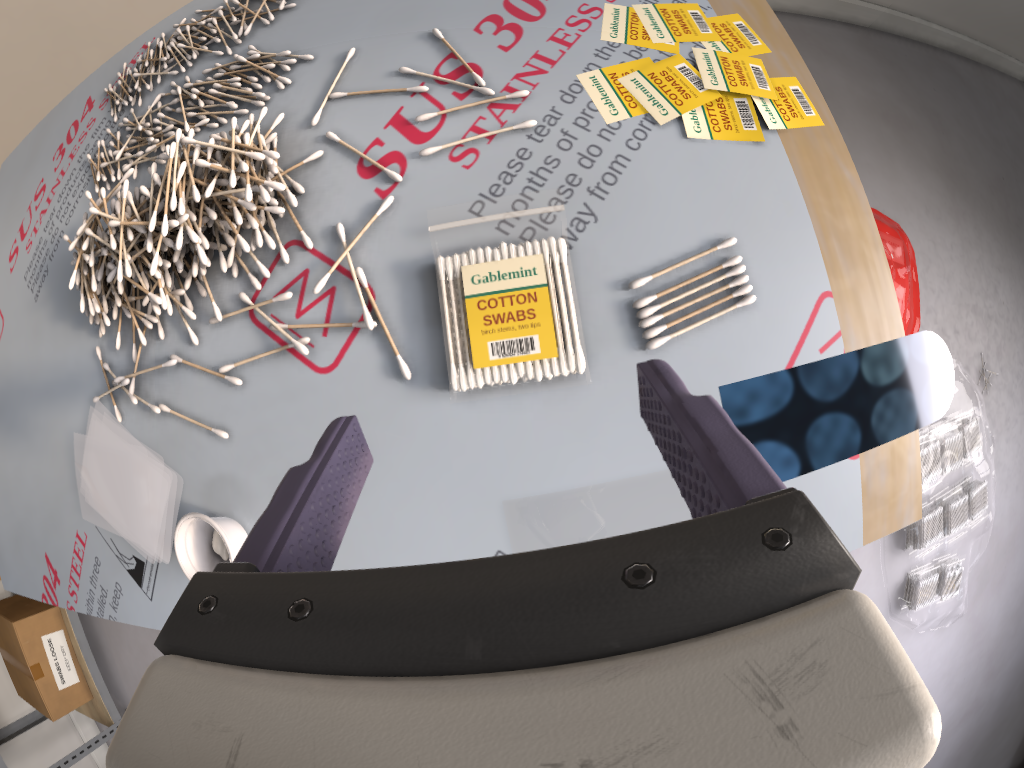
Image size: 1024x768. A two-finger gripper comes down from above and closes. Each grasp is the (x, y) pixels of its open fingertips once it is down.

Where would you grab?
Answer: [[429, 325], [593, 300]]

